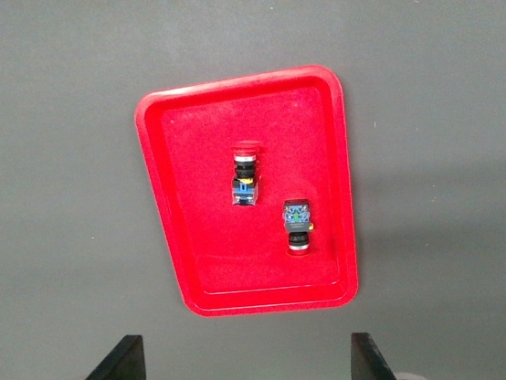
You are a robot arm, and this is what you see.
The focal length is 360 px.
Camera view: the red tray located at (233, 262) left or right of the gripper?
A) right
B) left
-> B) left
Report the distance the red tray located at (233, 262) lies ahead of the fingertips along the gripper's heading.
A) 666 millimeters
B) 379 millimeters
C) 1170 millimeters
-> B) 379 millimeters
